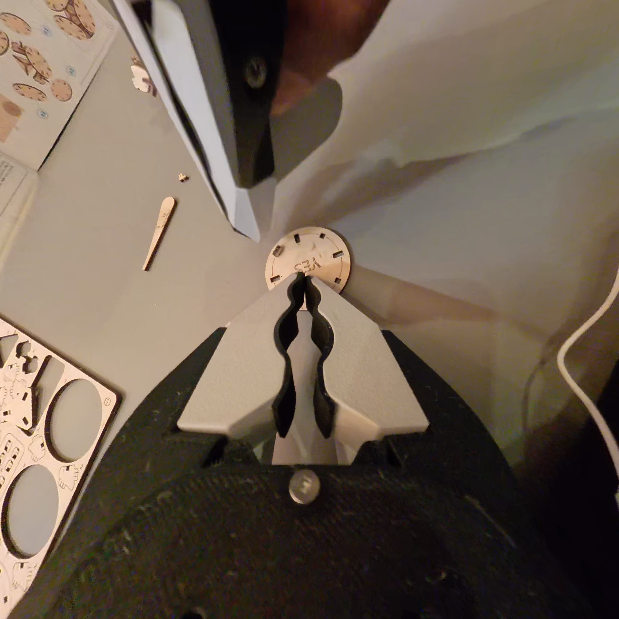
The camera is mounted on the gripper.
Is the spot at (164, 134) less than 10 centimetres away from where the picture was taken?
no
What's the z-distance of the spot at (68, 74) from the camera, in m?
0.26
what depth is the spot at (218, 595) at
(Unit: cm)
4
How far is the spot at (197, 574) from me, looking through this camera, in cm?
4
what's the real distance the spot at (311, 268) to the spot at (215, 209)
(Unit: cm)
9
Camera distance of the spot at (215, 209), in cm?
19
